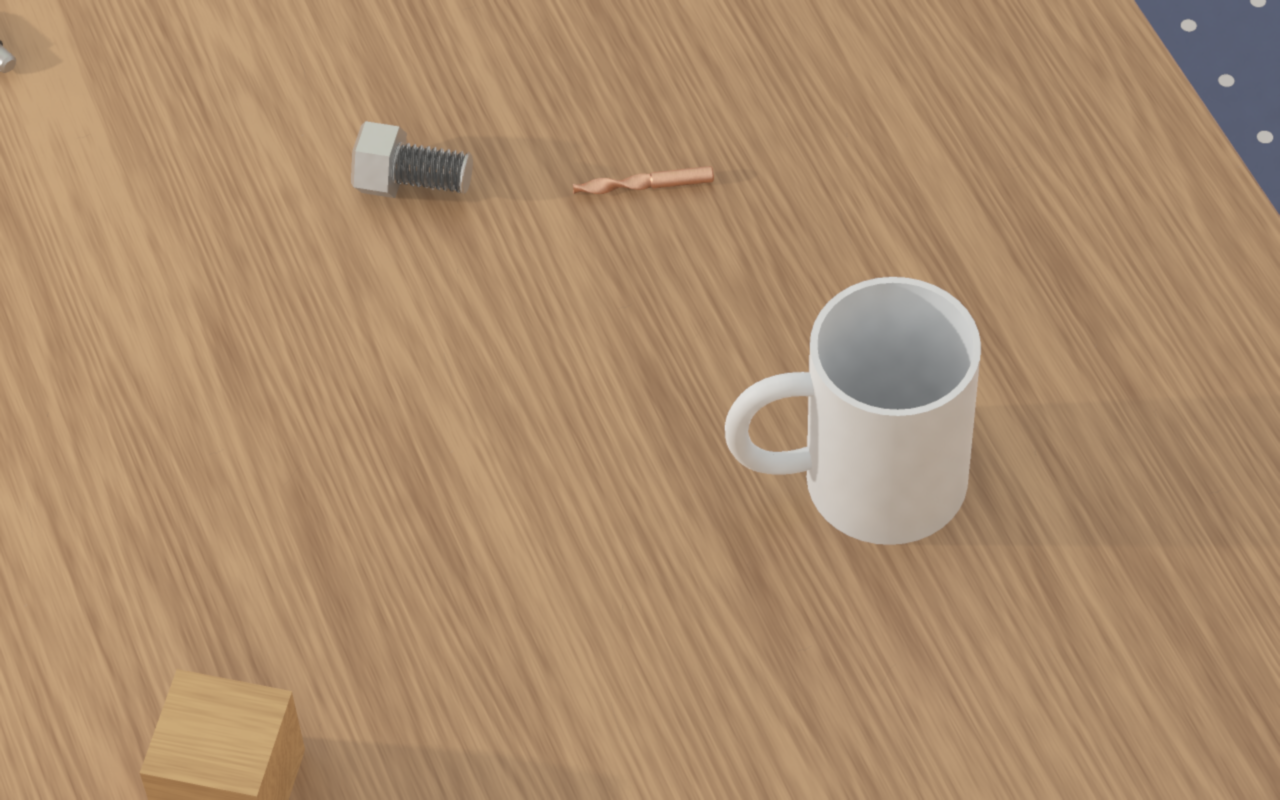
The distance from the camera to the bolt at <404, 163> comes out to 1.55 m.
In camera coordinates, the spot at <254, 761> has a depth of 1.35 m.
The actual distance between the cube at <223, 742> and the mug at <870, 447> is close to 0.29 m.
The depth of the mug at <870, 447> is 1.40 m.
